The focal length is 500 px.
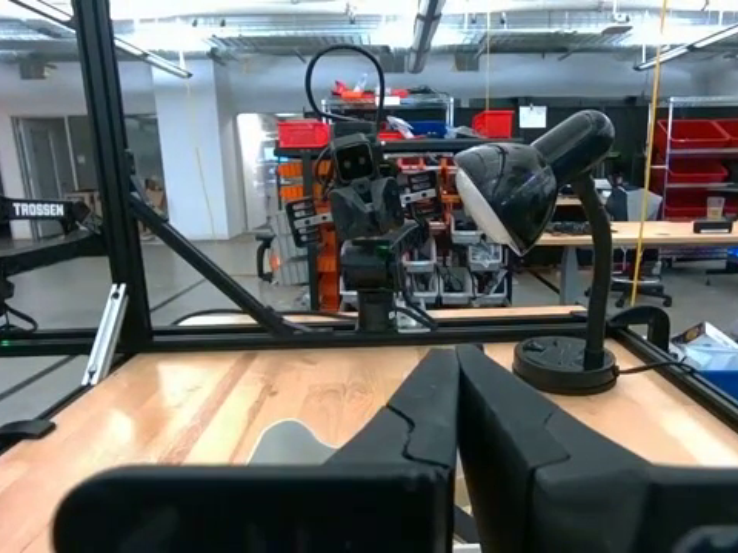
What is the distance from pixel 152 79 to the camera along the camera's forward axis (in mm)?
5148

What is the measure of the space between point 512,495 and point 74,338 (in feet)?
2.772

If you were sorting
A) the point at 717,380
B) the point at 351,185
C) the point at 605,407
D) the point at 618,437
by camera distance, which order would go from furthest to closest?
the point at 717,380 > the point at 351,185 > the point at 605,407 > the point at 618,437

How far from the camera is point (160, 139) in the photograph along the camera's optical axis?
5.228m

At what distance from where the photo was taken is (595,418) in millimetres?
498

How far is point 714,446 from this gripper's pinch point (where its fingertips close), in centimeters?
46.7

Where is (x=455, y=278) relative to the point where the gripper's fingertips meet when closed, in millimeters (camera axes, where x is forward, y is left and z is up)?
(2275, -404, 8)

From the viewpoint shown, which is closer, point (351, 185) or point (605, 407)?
point (605, 407)

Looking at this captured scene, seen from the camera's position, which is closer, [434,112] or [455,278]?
[455,278]

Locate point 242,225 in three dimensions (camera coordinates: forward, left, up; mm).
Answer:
(5452, 1348, 553)

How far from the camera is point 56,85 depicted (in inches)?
200.00

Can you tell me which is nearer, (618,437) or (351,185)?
(618,437)

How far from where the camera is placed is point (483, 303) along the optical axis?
227.1cm

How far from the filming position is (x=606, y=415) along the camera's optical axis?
504 millimetres

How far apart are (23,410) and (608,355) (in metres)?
2.731

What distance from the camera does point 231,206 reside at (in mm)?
5336

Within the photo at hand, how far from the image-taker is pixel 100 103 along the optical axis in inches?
26.99

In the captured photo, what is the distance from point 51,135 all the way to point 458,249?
471.8cm

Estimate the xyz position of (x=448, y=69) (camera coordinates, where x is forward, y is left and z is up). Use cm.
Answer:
(482.7, -78.2, 202.6)

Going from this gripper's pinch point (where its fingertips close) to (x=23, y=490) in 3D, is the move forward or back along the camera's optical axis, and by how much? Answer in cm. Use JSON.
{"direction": "forward", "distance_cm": 32.9}

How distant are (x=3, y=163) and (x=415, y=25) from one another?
4.258m

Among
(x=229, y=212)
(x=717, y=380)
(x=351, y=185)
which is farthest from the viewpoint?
(x=229, y=212)

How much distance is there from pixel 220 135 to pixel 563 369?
5183 mm

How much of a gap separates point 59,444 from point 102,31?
0.519 meters

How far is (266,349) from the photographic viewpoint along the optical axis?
0.744 m

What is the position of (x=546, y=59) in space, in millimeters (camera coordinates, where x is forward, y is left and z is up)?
(4707, -1727, 2113)

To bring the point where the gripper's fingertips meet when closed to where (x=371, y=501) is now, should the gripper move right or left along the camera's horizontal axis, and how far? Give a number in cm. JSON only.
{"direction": "left", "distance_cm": 1.8}
